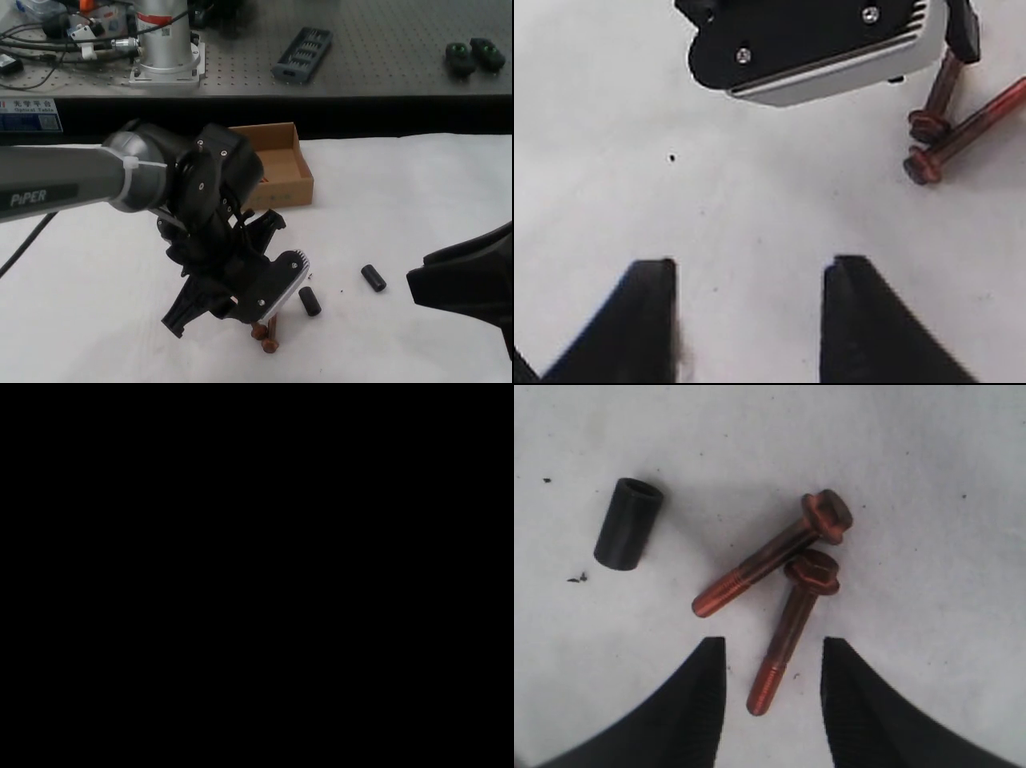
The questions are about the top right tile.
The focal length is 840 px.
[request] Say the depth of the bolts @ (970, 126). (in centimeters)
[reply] 39.4 cm or so.
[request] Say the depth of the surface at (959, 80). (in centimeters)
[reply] 41.1 cm or so.
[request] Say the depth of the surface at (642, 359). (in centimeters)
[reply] 9.3 cm or so.
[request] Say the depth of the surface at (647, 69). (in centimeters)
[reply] 46.1 cm or so.
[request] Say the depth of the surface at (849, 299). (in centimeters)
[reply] 10.9 cm or so.
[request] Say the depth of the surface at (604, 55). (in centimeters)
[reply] 47.2 cm or so.
